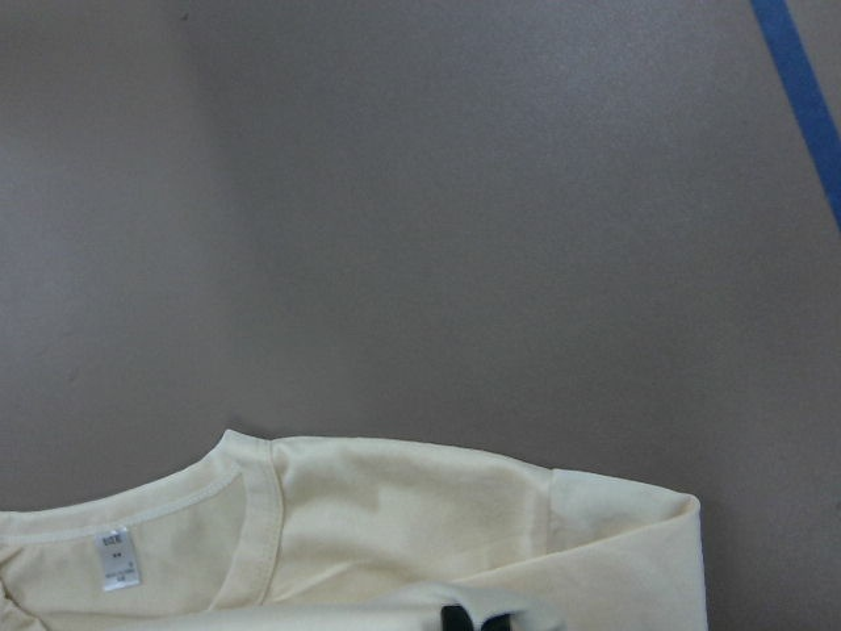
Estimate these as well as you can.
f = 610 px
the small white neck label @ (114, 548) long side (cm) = 2.6
